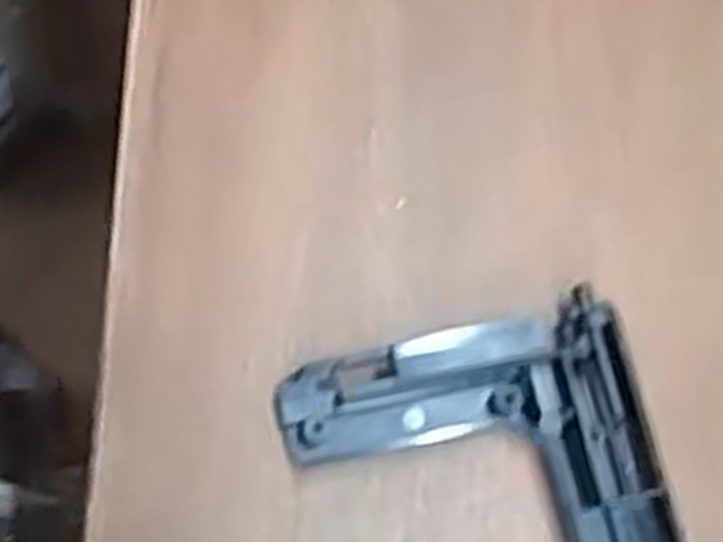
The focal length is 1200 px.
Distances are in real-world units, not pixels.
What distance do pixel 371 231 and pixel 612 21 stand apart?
0.08 m

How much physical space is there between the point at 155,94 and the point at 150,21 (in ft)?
0.06

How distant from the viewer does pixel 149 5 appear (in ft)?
0.94

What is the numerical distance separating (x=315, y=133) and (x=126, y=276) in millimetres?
56

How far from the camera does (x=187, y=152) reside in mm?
280

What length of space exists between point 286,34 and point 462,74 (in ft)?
0.14

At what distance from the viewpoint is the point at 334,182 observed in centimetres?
28.3

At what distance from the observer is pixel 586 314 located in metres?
0.27

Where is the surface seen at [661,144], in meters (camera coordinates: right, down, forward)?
(0.070, -0.030, 0.294)

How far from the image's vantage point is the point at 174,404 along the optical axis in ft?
0.86

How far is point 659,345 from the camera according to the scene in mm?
282

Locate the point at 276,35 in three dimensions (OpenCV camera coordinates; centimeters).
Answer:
(-2.1, -5.7, 29.1)

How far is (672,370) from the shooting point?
281 mm

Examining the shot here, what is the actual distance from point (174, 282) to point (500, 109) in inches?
3.45

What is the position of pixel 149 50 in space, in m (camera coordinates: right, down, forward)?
(-0.050, -0.052, 0.282)

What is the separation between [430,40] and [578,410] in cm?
9.5

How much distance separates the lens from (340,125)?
287mm

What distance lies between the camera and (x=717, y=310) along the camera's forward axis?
0.936ft
